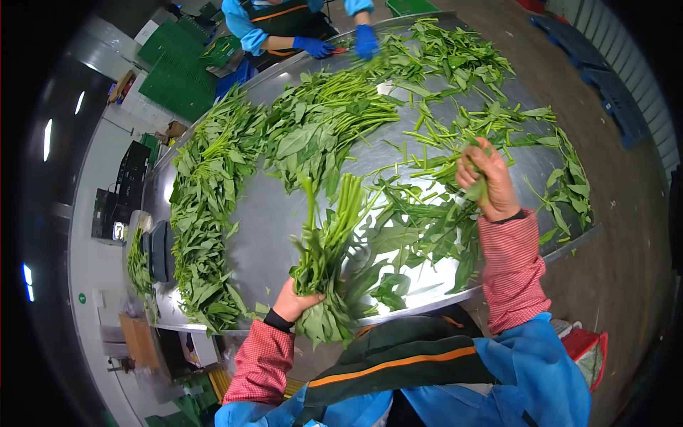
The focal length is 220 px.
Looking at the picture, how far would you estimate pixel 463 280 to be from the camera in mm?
463

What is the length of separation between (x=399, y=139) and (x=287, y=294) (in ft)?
1.59

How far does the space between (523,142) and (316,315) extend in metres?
0.70

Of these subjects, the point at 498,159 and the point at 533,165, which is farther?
the point at 533,165

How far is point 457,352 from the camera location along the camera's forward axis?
8.77 inches

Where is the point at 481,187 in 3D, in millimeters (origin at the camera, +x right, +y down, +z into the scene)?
(179, -50, 272)

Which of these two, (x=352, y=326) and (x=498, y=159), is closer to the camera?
(x=498, y=159)

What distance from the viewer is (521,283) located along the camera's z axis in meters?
0.26

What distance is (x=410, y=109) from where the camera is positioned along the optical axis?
0.56 meters

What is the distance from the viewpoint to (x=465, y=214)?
1.570 ft

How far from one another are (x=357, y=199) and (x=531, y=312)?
0.34 metres

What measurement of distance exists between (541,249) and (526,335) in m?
0.34

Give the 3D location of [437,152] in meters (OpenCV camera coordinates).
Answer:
(0.223, -0.188, 0.539)

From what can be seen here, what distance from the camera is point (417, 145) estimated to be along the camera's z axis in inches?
21.81

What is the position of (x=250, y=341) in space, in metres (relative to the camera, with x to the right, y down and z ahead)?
(-0.192, 0.219, 0.321)

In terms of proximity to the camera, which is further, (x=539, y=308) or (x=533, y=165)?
(x=533, y=165)

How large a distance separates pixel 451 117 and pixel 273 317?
0.68m

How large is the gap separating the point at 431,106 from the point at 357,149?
10.24 inches

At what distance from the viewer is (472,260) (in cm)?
46.0

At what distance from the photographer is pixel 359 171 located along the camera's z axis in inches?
23.13

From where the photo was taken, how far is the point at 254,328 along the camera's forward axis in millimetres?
338
